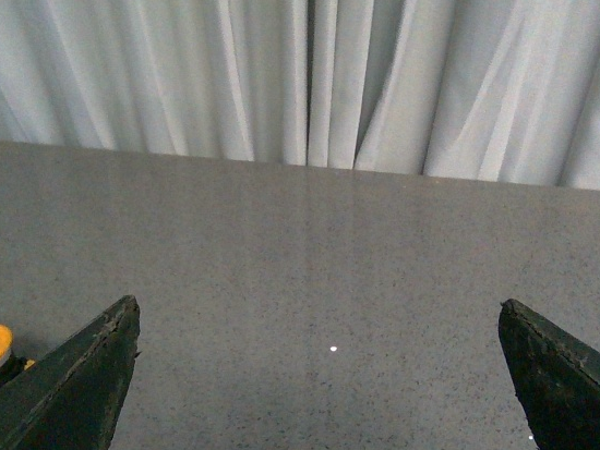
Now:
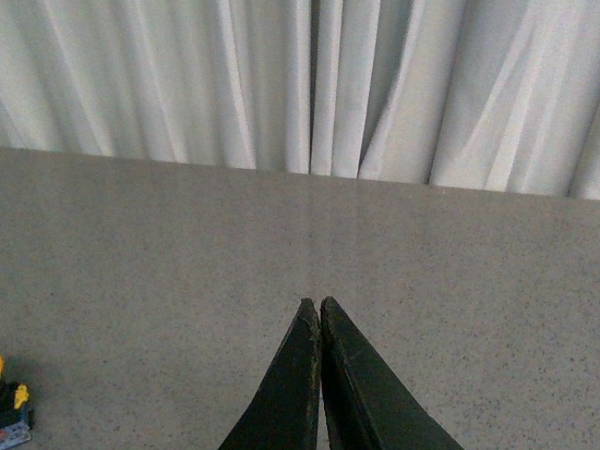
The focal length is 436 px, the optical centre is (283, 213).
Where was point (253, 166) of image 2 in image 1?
[251, 158]
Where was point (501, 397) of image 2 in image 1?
[489, 371]
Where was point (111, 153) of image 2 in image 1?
[112, 146]
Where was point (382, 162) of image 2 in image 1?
[377, 154]
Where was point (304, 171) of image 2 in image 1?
[301, 163]
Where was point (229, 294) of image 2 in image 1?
[228, 279]
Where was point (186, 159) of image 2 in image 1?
[185, 152]
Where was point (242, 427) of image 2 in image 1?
on the gripper
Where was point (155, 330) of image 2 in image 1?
[157, 312]
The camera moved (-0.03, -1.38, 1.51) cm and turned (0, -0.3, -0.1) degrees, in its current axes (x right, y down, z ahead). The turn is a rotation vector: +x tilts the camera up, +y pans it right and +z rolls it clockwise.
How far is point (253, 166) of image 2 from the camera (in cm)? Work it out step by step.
Same point in image 1: (251, 158)
Lens distortion: small
With the camera's turn undone = (251, 158) rotated by (0, 0.3, 0.1) degrees = (253, 158)
Parallax in y = 158 − 166 = -8 px, too small to triangulate
Depth by eye ≈ 69.1 cm
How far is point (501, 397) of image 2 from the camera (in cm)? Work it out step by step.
Same point in image 1: (489, 371)
Lens distortion: small
With the camera's turn undone = (489, 371) rotated by (0, 0.3, 0.1) degrees = (492, 372)
Parallax in y = 372 − 397 = -25 px
Pixels from centre = 372 − 213 = 159 px
Depth = (focal length × move down − pixels from centre × move ahead) / parallax = (436 × (-1.38) − 159 × 1.51) / (-25) = (-601.68 − 240.09) / (-25) = -841.77 / (-25) = 33.7 cm
